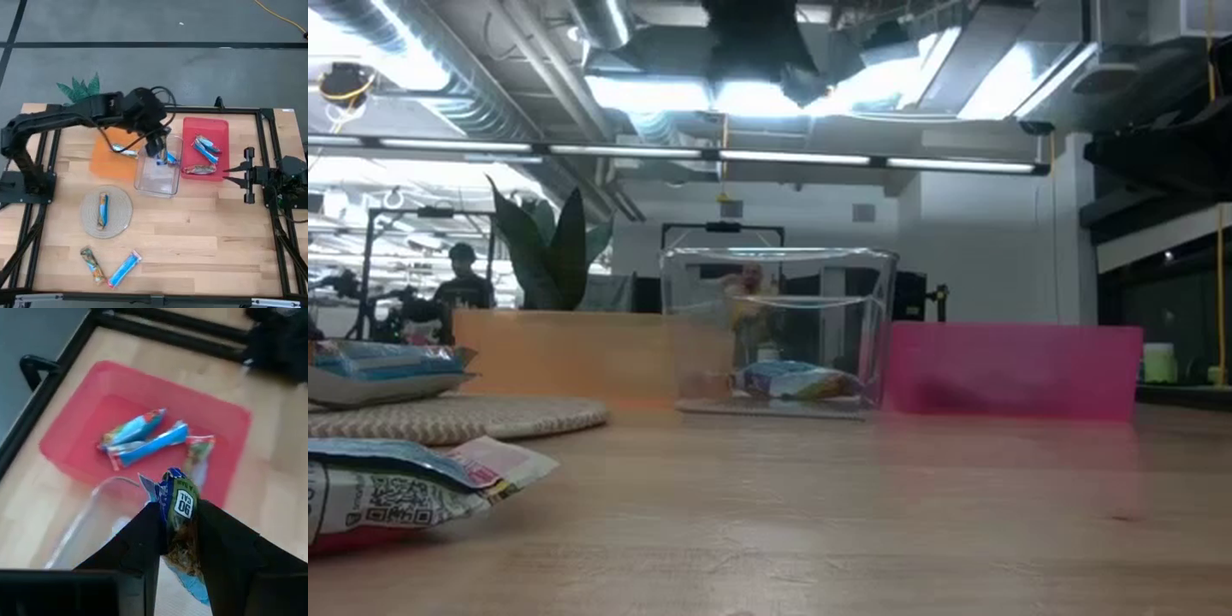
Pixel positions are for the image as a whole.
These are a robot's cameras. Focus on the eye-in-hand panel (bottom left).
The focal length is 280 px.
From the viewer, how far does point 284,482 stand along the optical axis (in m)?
0.44

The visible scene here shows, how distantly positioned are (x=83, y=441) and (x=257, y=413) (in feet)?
0.99

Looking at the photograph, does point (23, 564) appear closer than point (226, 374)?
Yes

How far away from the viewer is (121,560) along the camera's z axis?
0.06m

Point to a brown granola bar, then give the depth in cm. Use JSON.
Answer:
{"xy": [181, 523], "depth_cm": 9.3}

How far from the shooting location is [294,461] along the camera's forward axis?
45.7cm

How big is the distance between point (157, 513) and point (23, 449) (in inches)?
15.78

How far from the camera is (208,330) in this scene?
0.56 m

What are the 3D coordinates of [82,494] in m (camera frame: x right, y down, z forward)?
(-0.106, 0.048, 0.406)

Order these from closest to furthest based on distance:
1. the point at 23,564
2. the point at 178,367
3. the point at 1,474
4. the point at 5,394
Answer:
1. the point at 23,564
2. the point at 1,474
3. the point at 178,367
4. the point at 5,394

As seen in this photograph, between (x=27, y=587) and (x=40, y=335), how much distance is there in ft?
6.44

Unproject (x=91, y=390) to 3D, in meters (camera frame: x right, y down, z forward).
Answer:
(-0.100, -0.113, 0.434)

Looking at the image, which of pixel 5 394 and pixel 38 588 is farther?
pixel 5 394

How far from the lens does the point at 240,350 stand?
54.0 cm

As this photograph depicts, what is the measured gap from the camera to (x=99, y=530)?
15.09 inches

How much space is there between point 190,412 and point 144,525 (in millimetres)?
390

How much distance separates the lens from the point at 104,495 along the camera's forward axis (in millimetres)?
407

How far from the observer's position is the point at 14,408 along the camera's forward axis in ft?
4.68
